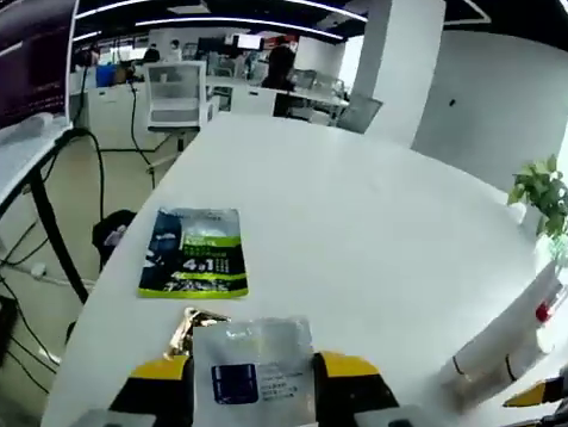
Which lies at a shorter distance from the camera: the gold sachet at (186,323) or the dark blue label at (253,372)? the dark blue label
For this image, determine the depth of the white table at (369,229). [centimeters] 40.5 cm
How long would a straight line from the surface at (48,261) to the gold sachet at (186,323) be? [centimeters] 147.0 cm
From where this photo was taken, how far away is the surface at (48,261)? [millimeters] 951 mm
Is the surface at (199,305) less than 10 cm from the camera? no
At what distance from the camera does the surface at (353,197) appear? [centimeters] 49.1 cm
